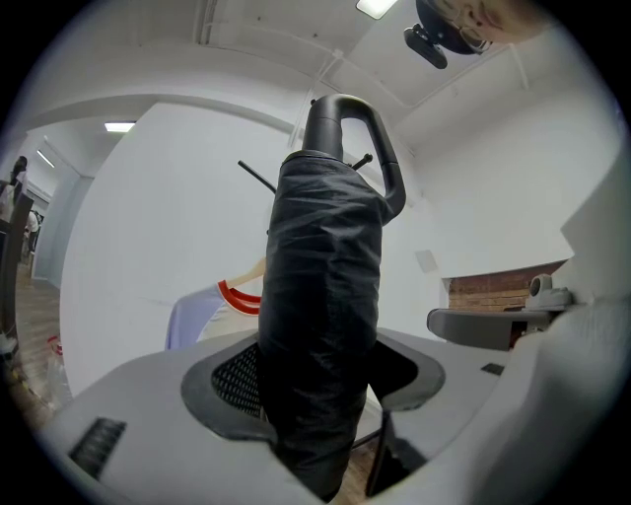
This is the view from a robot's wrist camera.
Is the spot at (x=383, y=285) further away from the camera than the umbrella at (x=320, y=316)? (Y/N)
Y
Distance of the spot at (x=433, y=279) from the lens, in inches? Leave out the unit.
46
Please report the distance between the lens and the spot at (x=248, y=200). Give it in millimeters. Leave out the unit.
656
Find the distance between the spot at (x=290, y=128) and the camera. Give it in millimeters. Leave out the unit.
842
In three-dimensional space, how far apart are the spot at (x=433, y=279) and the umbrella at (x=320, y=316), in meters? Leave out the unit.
1.56
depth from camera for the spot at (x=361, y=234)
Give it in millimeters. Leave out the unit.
77
